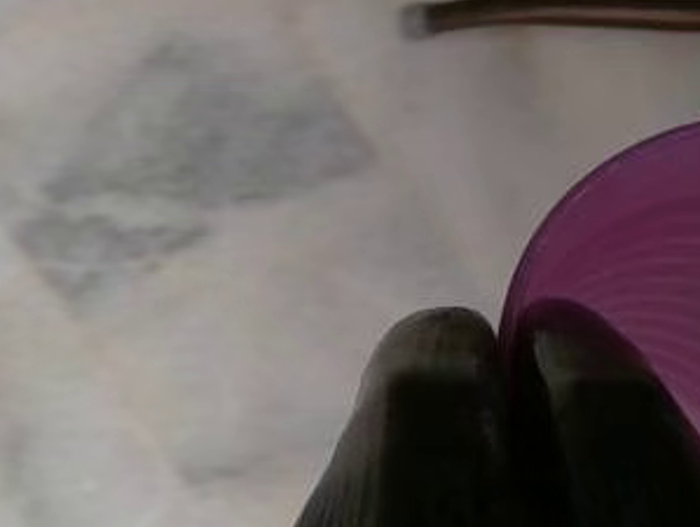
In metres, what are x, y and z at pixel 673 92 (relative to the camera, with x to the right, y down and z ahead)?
(0.262, -0.138, 0.757)

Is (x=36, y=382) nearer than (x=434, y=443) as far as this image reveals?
No

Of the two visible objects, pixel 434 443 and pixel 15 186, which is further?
pixel 15 186

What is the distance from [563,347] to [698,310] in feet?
0.202

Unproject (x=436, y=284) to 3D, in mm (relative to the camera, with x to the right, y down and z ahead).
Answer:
(65, 15, 701)

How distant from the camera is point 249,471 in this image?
67.5 cm

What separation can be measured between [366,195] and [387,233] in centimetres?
3.3

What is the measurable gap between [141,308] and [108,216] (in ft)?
0.239

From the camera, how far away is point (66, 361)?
2.283ft

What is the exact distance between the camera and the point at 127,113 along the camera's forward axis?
73.5 cm

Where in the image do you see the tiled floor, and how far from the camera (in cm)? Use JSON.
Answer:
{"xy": [19, 179], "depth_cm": 72.6}

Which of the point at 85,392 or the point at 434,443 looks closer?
the point at 434,443

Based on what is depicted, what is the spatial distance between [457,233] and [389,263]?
2.21 inches

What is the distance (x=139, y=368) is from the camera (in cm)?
69.3

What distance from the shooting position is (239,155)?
72.5cm

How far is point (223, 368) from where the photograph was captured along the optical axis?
27.19 inches

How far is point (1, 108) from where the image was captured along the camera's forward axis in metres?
0.739

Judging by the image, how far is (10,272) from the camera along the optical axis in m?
0.710
